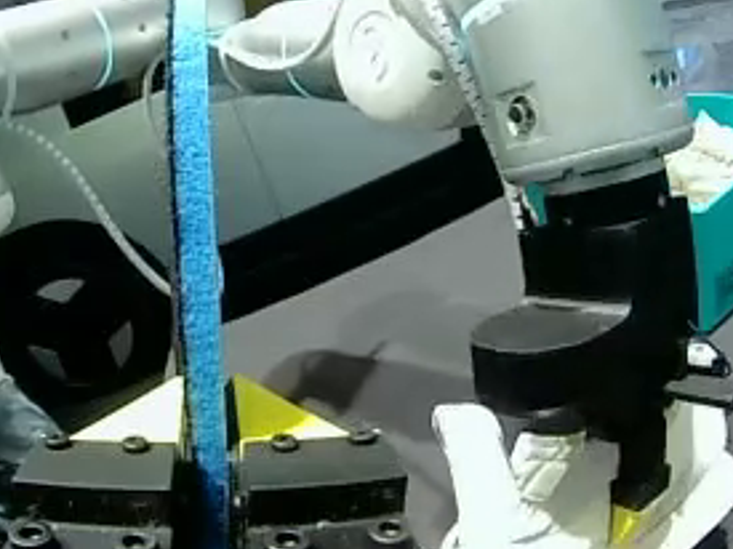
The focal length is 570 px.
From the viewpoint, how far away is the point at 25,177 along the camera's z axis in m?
2.257

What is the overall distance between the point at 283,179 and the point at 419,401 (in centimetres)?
214.5

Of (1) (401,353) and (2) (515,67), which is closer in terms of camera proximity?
(2) (515,67)

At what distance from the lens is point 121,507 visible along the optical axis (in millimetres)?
77

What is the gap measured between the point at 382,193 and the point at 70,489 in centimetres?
279.5

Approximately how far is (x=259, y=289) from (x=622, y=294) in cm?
267.9

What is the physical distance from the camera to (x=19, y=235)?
2.330m

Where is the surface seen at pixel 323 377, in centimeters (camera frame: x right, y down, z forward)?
(-5.4, 14.1, 77.1)

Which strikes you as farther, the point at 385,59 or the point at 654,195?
the point at 385,59

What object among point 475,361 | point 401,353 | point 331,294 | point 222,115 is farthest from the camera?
point 222,115

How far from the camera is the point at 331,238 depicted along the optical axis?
2.836m

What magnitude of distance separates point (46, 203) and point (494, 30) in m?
2.622

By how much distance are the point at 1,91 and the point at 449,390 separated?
0.554m

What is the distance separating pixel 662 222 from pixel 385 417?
1.547ft

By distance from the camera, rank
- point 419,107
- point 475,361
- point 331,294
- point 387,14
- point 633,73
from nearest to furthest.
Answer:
point 633,73 < point 475,361 < point 387,14 < point 419,107 < point 331,294

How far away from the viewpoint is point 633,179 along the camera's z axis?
8.59 inches

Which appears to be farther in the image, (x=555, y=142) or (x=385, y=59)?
(x=385, y=59)

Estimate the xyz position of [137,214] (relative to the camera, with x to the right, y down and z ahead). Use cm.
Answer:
(-107.4, -27.2, 249.3)

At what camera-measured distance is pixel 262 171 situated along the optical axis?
8.575 feet

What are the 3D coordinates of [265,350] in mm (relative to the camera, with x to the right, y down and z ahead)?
(-159, 124, 900)

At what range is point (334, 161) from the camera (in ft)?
8.858

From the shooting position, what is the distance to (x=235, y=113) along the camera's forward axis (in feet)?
8.127

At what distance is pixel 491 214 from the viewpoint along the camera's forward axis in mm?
1069
